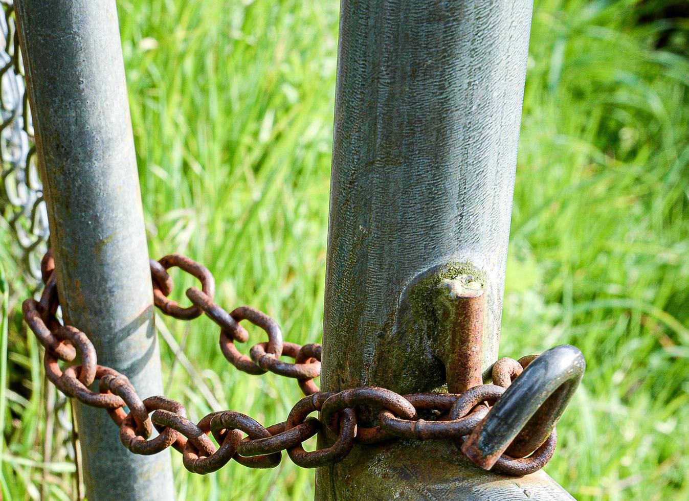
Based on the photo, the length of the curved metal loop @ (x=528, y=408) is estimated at 0.065 m.
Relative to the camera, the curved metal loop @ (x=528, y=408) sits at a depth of 0.430 m.
